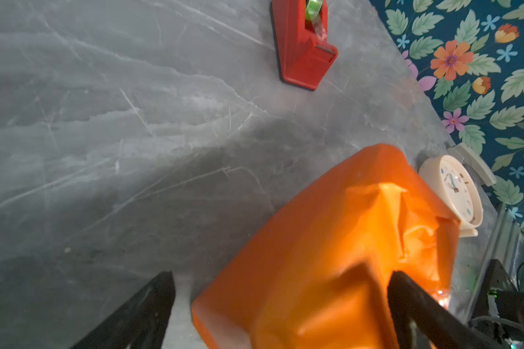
Before grasping the green roll at (312, 1), does the gripper need to go left? Yes or no? -> No
lateral/vertical alignment correction for the parcel at (322, 249)
In millimeters, please. No need to be exact. Use signs: + is right and down. -> (19, -6)
Give me the range from the camera to the green roll at (312, 1). In millimeters, please. No need to be exact. -> 300
